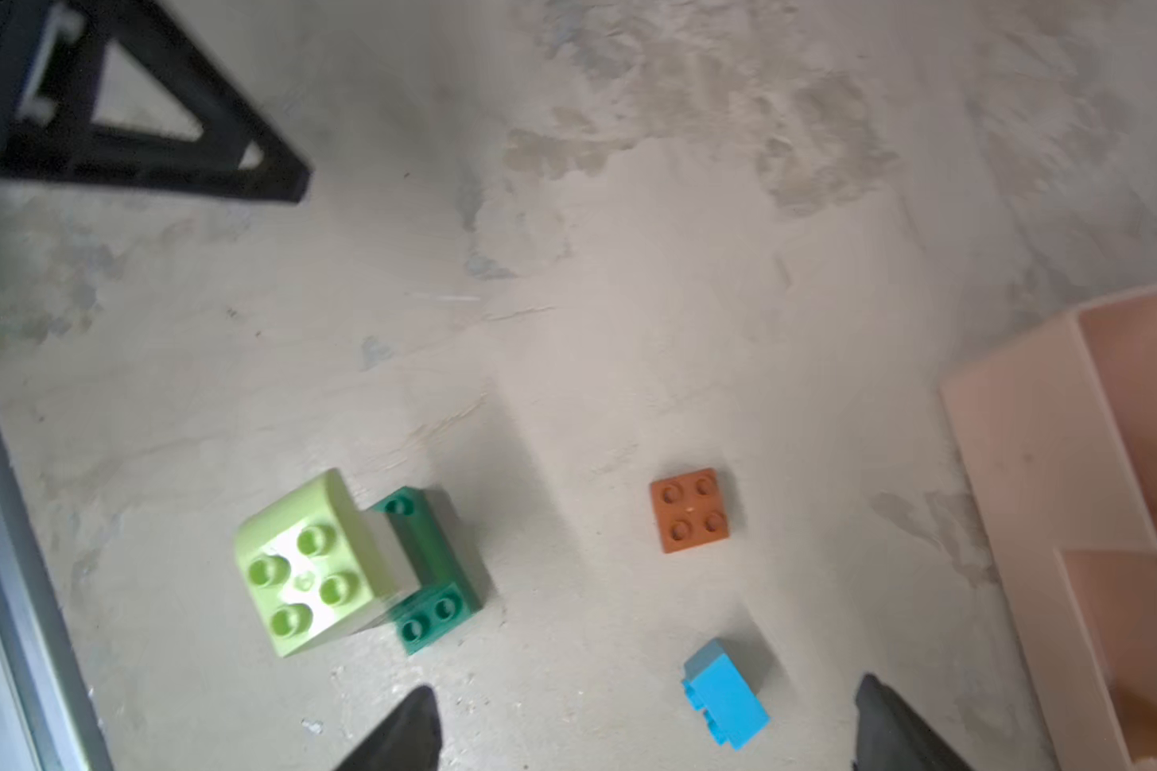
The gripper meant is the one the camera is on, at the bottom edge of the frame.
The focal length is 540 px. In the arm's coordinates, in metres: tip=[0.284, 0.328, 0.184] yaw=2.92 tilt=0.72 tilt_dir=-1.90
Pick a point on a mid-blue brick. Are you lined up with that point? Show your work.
Mid-blue brick: at (719, 694)
Where the gripper would land if lowered vertically: (618, 634)
Error right in the image ≈ 0.041 m
Error up in the image ≈ -0.018 m
Image right, in the arm's axes = (cos(yaw), sin(yaw)) = (cos(2.92), sin(2.92)) = (-0.976, 0.220)
Image up, in the arm's axes = (-sin(yaw), cos(yaw)) = (-0.220, -0.976)
Move = error right * image right + error up * image up = 0.041 * (-0.976, 0.220) + (-0.018) * (-0.220, -0.976) = (-0.036, 0.027) m
Goal = tip + move = (0.284, 0.328) + (-0.036, 0.027) = (0.248, 0.355) m
Length of the move = sqrt((-0.036)^2 + 0.027^2) = 0.045 m
Lined up (within 0.02 m)? 0.045 >= 0.02, so no
